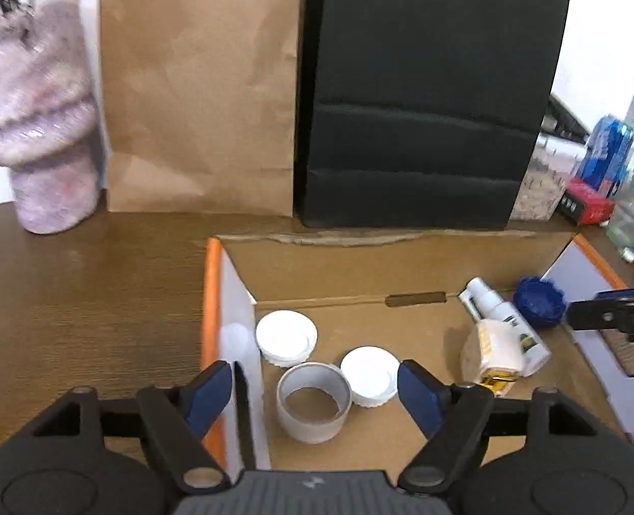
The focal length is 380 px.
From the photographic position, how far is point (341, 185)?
1.194ft

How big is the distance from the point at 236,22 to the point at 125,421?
0.329 m

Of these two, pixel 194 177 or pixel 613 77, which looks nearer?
pixel 194 177

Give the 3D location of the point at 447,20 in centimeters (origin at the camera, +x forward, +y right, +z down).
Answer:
(27.2, 11.5, -21.1)

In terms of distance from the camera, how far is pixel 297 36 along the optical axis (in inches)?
11.87

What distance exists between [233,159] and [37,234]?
0.239m

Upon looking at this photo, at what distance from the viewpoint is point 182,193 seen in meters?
0.370

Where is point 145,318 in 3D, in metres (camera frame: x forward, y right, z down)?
(0.269, -0.133, 0.046)

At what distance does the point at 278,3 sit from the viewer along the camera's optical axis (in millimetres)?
282

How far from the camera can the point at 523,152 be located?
1.202 feet

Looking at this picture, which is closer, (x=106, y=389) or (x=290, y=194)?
(x=106, y=389)

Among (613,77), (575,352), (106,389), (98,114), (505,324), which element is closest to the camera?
(106,389)

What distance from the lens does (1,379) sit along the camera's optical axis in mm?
203

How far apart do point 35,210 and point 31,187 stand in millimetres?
27

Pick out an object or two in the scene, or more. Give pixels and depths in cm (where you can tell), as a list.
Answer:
- open cardboard box (419, 271): 29.7 cm
- fuzzy pink vase (44, 129): 26.6 cm
- grey ring-shaped cup (314, 410)
- brown paper bag (201, 88): 32.0 cm
- small white-and-yellow packet (495, 349): 22.8 cm
- blue toothed cap (539, 302): 30.0 cm

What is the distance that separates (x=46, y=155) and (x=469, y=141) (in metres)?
0.417

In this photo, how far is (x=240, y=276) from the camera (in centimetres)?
26.6

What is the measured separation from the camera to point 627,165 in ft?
1.519
